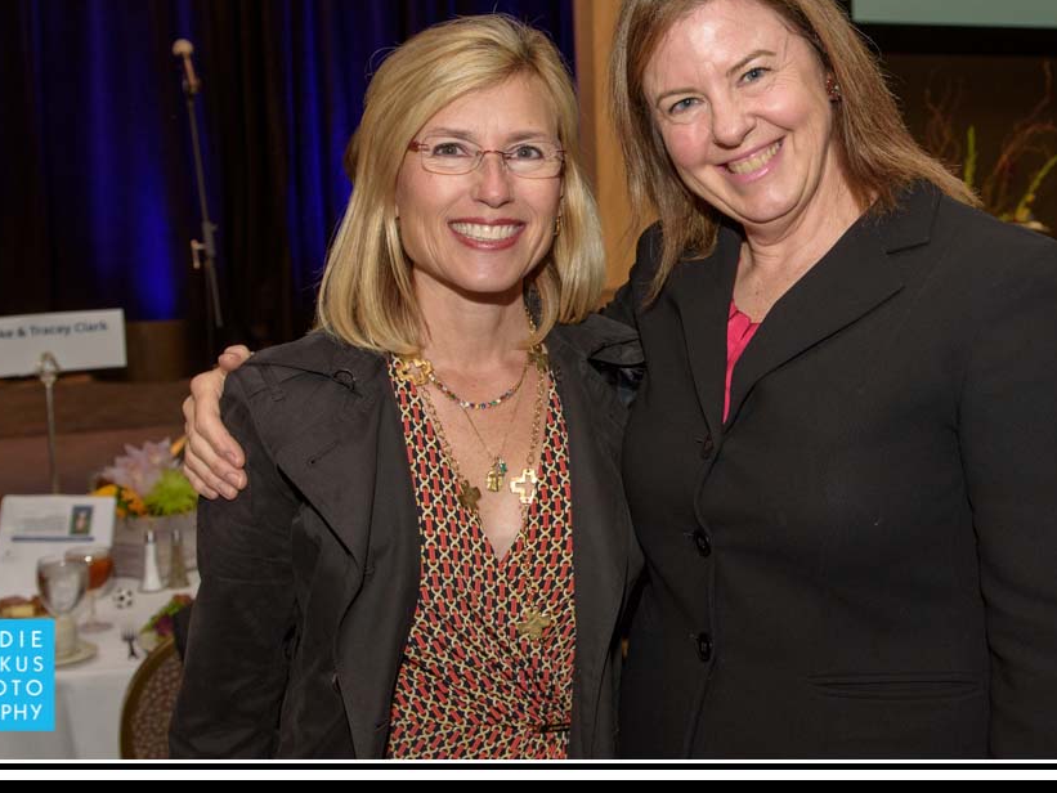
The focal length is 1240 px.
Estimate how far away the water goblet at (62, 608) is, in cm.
264.1
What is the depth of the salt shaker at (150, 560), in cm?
301.8
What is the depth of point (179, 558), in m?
3.031
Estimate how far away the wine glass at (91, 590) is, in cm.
285.9
